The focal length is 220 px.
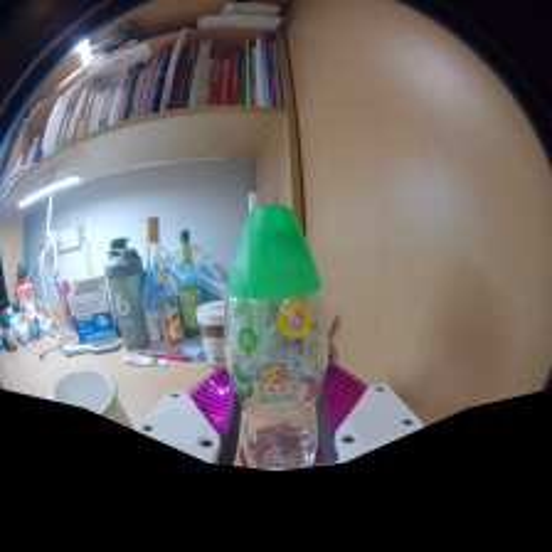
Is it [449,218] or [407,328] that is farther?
[407,328]

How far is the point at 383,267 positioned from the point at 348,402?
0.16 m

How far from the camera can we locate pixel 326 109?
0.23 m

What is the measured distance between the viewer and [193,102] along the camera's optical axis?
0.27 meters

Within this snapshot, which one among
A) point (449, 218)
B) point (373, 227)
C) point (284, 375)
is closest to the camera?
point (284, 375)

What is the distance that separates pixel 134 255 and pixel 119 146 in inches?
9.86

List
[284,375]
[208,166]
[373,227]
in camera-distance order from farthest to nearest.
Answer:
[208,166] > [373,227] > [284,375]

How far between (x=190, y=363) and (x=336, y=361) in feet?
0.85

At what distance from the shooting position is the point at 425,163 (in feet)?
0.42

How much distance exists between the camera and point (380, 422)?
62mm

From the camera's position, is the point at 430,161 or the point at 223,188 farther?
the point at 223,188

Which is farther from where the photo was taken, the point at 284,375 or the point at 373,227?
the point at 373,227

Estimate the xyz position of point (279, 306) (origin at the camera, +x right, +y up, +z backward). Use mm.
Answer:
(1, -13, -91)

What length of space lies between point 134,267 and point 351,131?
0.43 m

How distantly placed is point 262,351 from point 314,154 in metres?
0.30

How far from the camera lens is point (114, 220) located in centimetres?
55.8

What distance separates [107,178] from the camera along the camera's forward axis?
516 millimetres

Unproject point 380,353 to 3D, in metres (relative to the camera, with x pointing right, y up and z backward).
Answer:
(0.117, -0.088, -0.211)

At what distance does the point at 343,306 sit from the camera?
277 mm

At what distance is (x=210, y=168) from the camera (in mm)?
637

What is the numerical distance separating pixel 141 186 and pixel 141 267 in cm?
38.3

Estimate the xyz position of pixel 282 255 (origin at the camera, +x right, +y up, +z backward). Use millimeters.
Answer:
(3, 9, -94)

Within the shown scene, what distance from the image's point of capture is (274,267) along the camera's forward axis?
0.305ft
